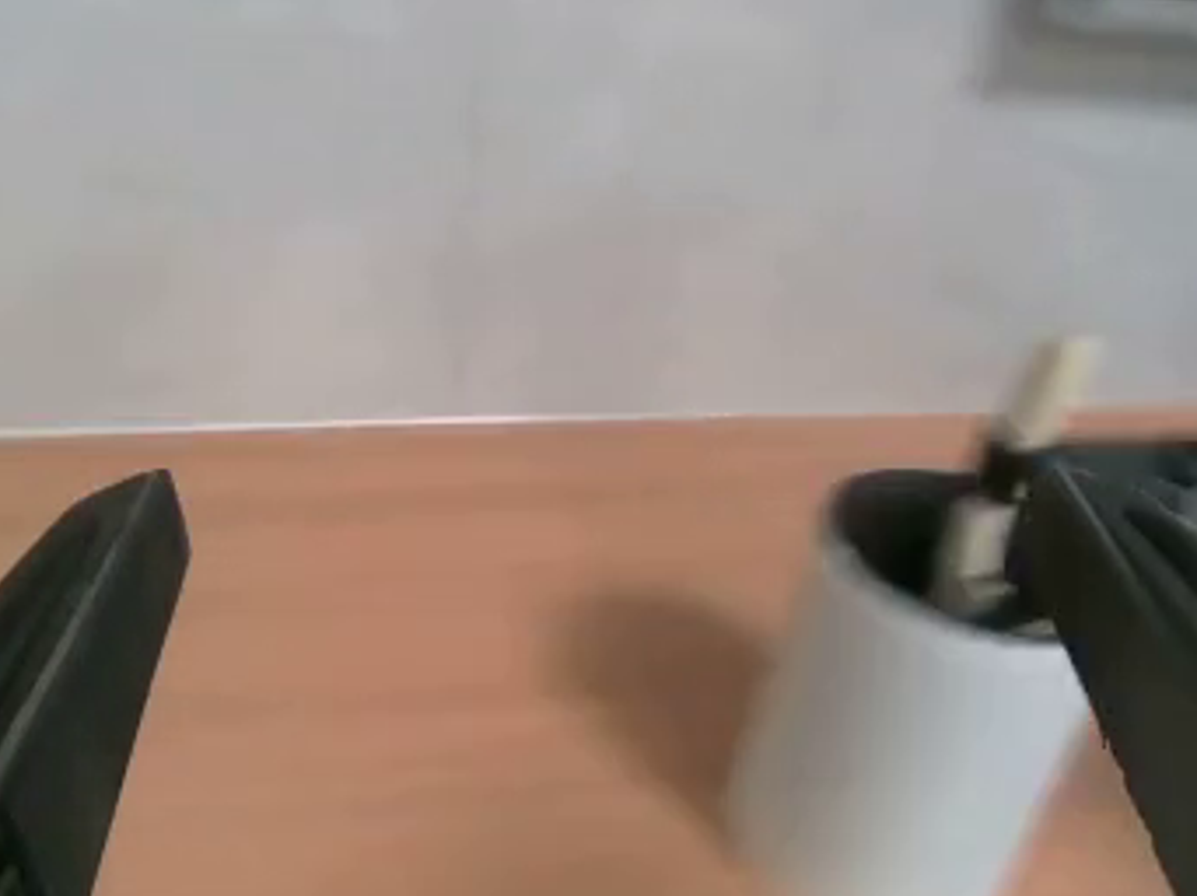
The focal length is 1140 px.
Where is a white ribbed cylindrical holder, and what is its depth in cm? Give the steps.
Position in the image: (922, 712)
Endpoints: (778, 664), (1061, 766)
Size in pixels = sqrt((1061 - 778)**2 + (766 - 664)**2) = 301 px
True size ~ 13.6 cm
Distance from the camera = focal length * true size / size in pixels = 1140 * 13.6 / 301 = 51.5 cm
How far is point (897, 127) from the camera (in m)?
0.950
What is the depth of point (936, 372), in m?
1.122
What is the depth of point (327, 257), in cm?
88.3
